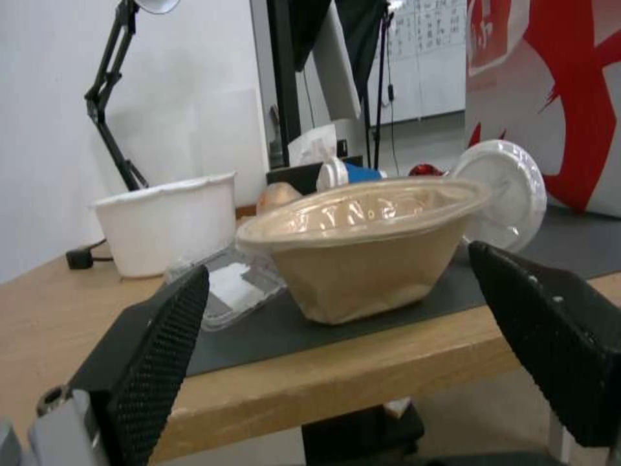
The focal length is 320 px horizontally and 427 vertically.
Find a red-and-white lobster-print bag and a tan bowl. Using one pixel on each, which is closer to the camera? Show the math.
Red-and-white lobster-print bag: at (544, 65), depth ≈ 39.9 cm
Tan bowl: at (359, 250), depth ≈ 20.2 cm
Comparison: 20.2 < 39.9
Answer: tan bowl
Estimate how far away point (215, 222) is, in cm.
47.1
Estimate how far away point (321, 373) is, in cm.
19.8
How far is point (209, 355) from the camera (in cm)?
23.1
